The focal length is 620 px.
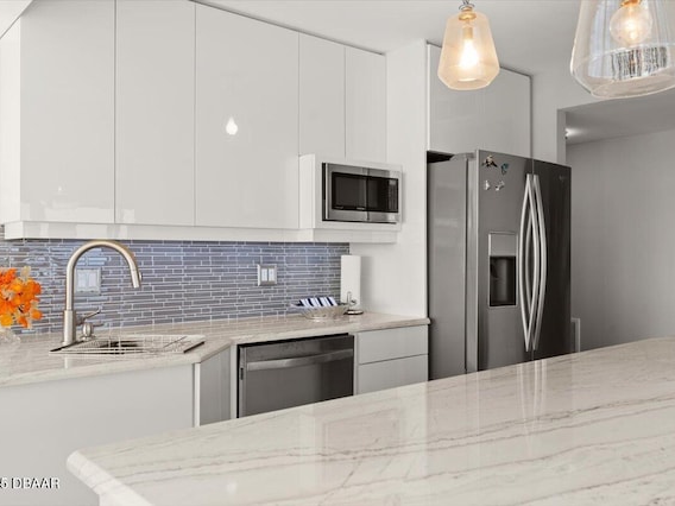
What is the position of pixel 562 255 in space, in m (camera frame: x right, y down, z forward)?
(1.35, 0.02, 3.74)

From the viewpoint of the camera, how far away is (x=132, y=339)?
2.64m

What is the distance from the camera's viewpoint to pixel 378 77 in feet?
12.0

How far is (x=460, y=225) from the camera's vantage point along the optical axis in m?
3.36

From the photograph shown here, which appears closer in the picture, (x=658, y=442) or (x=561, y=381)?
(x=658, y=442)

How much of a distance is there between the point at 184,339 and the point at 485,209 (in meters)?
1.70

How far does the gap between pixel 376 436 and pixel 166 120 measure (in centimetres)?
204

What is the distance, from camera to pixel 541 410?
1.40m

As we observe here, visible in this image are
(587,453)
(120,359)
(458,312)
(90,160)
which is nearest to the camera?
(587,453)

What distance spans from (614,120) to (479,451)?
14.7ft

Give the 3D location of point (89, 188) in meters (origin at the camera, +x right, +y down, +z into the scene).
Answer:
(-1.02, -0.27, 2.57)

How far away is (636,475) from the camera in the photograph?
987 millimetres

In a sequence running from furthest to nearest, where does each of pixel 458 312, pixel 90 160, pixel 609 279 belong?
pixel 609 279, pixel 458 312, pixel 90 160

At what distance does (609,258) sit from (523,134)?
2381 millimetres

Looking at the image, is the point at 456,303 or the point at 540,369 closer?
the point at 540,369

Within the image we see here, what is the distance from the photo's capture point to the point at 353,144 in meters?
3.52

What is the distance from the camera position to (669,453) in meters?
1.10

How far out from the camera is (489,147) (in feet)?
12.6

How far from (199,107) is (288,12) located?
67 centimetres

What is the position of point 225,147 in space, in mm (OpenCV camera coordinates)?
(-533, -499, 2970)

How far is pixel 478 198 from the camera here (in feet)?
10.8

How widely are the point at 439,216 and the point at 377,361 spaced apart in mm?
881

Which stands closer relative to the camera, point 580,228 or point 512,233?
point 512,233
